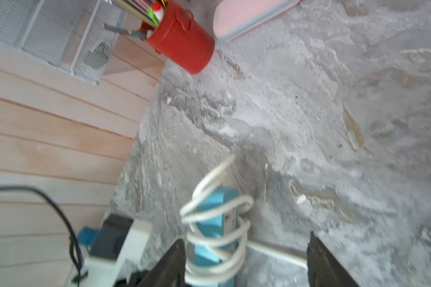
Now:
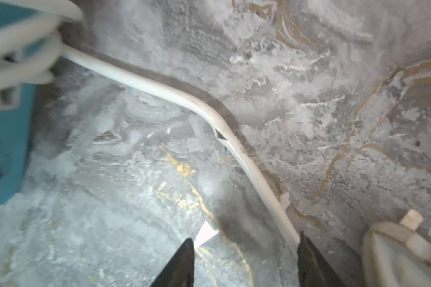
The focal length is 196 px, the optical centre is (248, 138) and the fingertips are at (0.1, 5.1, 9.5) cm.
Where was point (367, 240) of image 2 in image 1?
out of view
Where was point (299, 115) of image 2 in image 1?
[368, 264]
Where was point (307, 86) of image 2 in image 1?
[367, 245]
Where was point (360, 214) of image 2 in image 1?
out of view
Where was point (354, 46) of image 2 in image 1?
[386, 217]
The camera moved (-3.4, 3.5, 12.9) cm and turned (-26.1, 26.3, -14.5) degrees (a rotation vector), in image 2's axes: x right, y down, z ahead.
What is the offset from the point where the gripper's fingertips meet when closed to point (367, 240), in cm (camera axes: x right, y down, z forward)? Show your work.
In image 1: out of view, so can't triangulate
Depth by eye ≈ 9.6 cm
Right of the camera ≈ 5.9 cm
Down from the camera ≈ 4.7 cm
Offset = (right, down, depth) − fingertips = (5.9, 4.7, 9.6) − (0.1, 5.1, 9.5) = (5.8, -0.4, 0.1) cm
Is that point where the fingertips would close? no
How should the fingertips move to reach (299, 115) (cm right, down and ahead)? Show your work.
In image 1: (368, 264)
Lens distortion: small
Without the rotation = (368, 264) rotated by (26.1, -26.3, 14.5) degrees = (241, 162)
Parallax in x = 241 − 299 = -58 px
Pixels from centre = 241 − 248 = -7 px
Depth = (focal length × move right − pixels from centre × move ahead) ÷ parallax = (196 × (-3.4) − (-7) × 12.9) ÷ (-58) = (-666.4 − (-90.3)) ÷ (-58) = -576.1 ÷ (-58) = 9.9 cm
Right of the camera = (x − centre x) × depth ÷ focal length = (299 − 248) × 9.9 ÷ 196 = 2.6 cm
Down from the camera = (y − centre y) × depth ÷ focal length = (115 − 138) × 9.9 ÷ 196 = -1.2 cm
Offset = (right, down, depth) − fingertips = (2.6, -1.2, 9.9) − (0.1, 5.1, 9.5) = (2.5, -6.3, 0.4) cm
Is that point where the fingertips would close? no
